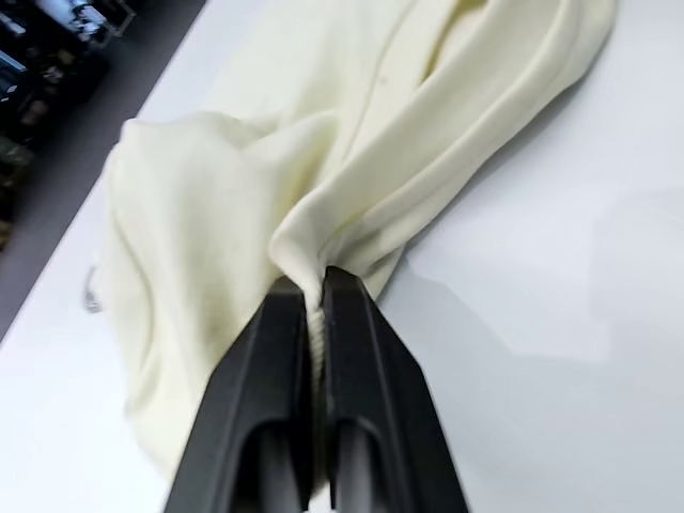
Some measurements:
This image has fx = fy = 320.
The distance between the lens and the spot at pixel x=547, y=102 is 92 mm.
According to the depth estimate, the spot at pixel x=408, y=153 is 96 mm from the camera.
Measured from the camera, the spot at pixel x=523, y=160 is 96 mm away.
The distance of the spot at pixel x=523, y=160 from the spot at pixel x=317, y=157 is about 64 mm.
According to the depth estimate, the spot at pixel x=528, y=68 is 90 mm from the camera.
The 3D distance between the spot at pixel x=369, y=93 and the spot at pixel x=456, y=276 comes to 72 mm.
